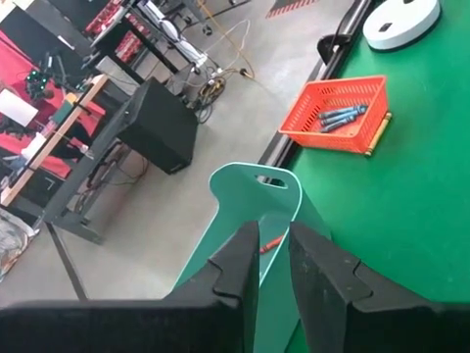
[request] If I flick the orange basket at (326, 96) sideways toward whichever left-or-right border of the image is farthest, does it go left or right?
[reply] left
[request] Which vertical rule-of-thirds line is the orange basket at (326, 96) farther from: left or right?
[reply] left
